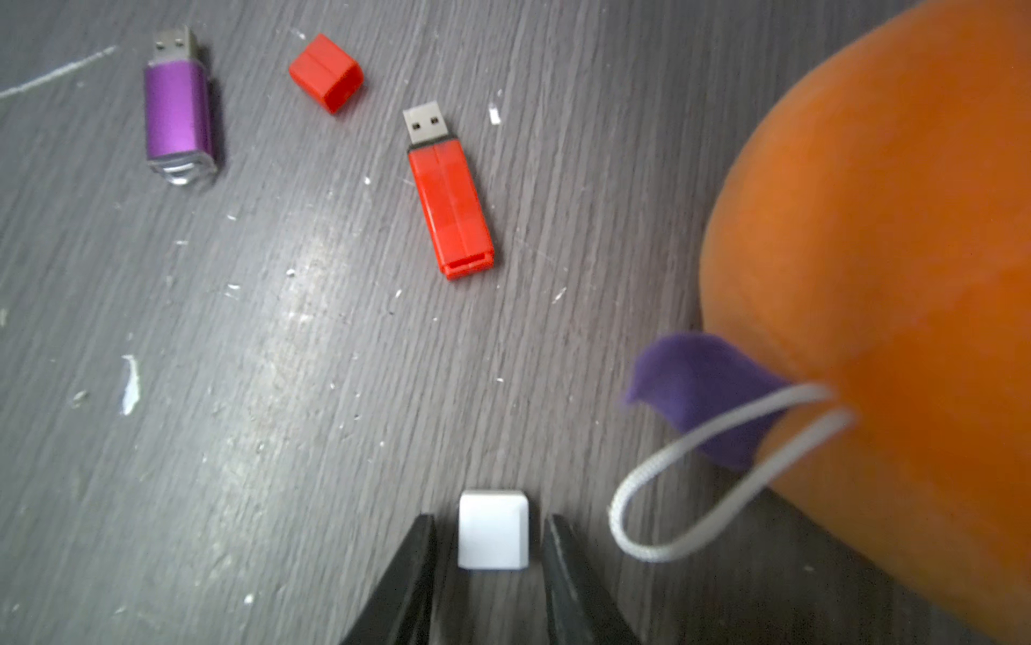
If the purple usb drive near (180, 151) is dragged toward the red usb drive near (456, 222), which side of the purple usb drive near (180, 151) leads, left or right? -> right
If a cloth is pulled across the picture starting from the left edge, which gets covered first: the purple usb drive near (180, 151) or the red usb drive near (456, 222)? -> the purple usb drive
